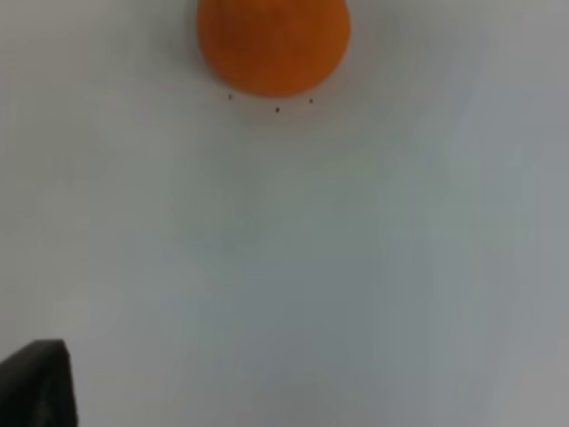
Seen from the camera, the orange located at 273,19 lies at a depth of 34.8 cm.
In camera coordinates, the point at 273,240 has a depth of 37.8 cm.
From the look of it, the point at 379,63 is 41.4 cm from the camera.
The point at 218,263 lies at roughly 37.5 cm from the camera.
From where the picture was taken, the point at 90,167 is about 39.8 cm away.
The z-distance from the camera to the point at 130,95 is 41.3 cm.
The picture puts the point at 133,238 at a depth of 38.2 cm.
